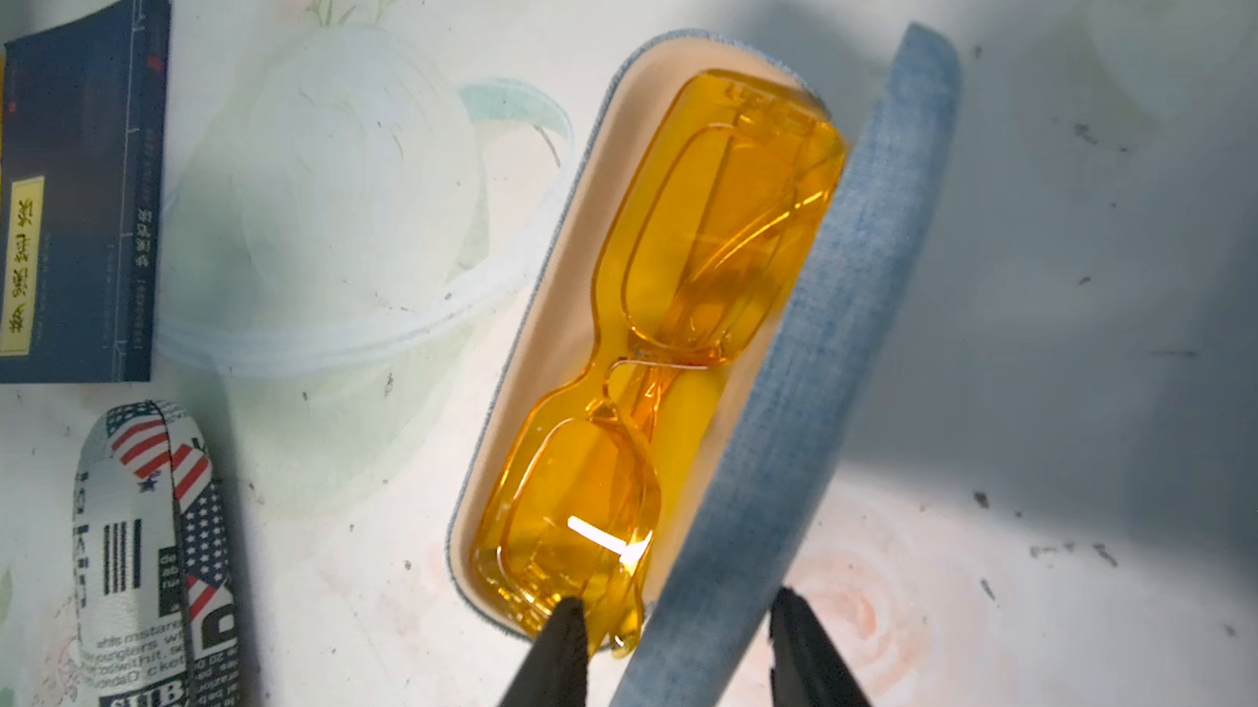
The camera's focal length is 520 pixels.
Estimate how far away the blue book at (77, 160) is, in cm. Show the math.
True size: about 18.5 cm
Edge pixels: (64, 382), (86, 18)
Size in the image = sqrt((86 - 64)^2 + (382 - 18)^2) = 365 px
Distance from the camera = focal length * true size / size in the image = 520 * 18.5 / 365 = 26.4 cm
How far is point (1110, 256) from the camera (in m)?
0.125
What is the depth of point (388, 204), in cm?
21.1
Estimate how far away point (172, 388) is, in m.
0.256
